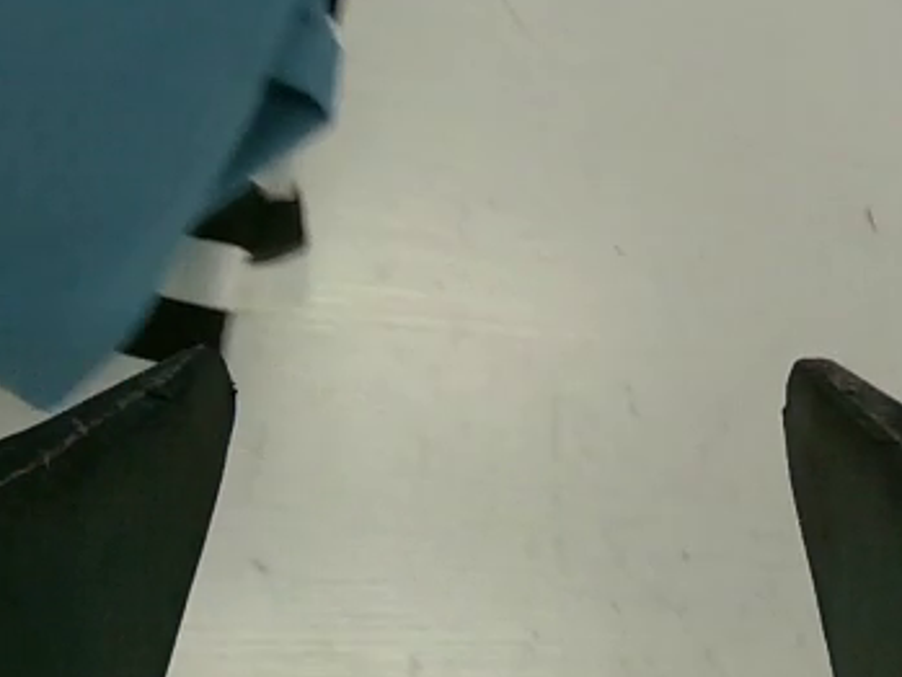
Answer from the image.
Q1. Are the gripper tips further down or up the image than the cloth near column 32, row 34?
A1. down

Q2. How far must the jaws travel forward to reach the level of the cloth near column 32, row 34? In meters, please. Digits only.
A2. 0.12

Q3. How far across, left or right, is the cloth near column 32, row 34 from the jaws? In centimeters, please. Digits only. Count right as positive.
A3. -12

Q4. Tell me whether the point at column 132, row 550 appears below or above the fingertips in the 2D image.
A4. below

